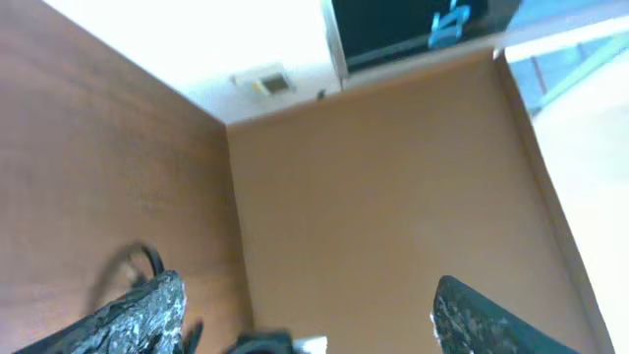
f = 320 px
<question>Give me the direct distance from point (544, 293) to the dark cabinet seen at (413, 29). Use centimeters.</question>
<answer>68.7</answer>
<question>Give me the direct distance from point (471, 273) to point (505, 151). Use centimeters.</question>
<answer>31.4</answer>
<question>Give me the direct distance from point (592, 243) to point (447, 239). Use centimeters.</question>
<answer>139.8</answer>
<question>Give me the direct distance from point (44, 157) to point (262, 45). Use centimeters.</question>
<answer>42.4</answer>
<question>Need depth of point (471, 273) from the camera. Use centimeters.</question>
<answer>76.4</answer>
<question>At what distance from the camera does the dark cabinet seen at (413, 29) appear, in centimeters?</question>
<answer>77.0</answer>
